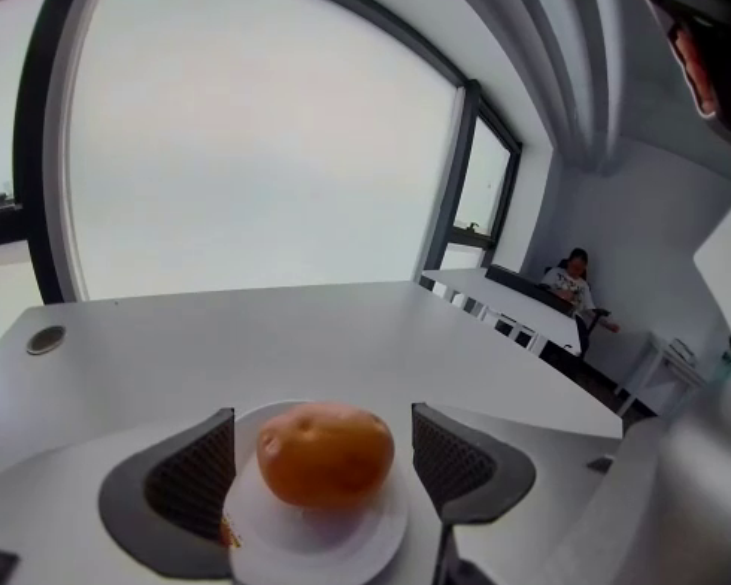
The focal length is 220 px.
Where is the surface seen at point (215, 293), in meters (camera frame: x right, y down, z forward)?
(-0.307, 0.000, 0.401)

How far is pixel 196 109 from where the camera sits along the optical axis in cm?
40.6

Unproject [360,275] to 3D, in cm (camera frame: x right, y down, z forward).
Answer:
(-2.4, -8.3, 108.8)

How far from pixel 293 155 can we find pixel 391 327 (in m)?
0.624

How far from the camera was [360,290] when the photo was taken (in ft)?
1.915

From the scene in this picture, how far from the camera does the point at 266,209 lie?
67.1 cm

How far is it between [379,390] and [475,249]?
1.693m

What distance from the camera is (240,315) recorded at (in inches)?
14.25

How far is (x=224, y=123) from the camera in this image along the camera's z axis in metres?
0.474

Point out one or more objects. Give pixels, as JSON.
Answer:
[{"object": "round cable grommet", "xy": [46, 339]}, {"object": "small white plate", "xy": [314, 560]}]

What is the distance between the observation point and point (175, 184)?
1.499 feet

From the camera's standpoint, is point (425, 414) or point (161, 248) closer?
point (425, 414)

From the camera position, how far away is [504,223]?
1.732 meters

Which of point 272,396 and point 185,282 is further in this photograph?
point 185,282

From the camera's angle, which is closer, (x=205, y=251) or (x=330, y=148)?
(x=205, y=251)

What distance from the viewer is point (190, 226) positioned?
53.1cm

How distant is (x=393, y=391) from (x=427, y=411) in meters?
0.244

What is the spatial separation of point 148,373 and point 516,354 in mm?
678
